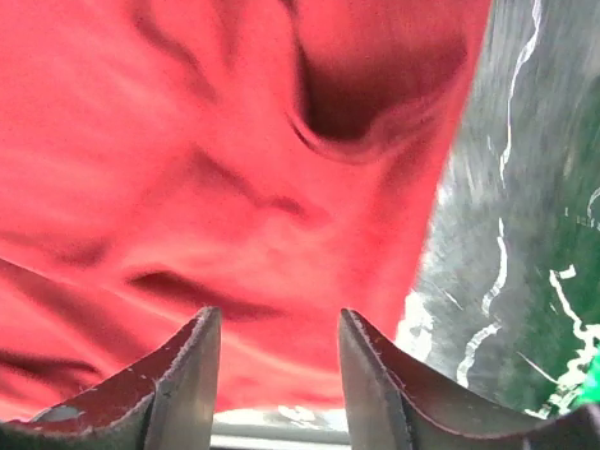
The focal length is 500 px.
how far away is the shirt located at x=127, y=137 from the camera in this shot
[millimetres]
228 millimetres
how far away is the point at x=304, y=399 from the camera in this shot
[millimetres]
286 millimetres
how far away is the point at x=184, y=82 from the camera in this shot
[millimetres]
213 millimetres
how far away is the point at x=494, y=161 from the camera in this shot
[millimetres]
216 millimetres
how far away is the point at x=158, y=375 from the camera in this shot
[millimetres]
93 millimetres
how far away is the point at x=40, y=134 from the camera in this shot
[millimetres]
227 millimetres
